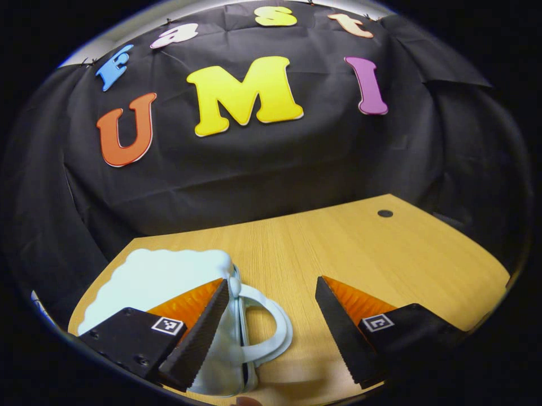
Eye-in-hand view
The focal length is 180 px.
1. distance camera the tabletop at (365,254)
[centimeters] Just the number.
34
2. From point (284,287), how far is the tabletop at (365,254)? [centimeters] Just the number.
19
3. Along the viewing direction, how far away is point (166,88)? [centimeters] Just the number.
41
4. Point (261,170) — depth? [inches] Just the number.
21
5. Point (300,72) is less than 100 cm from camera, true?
yes
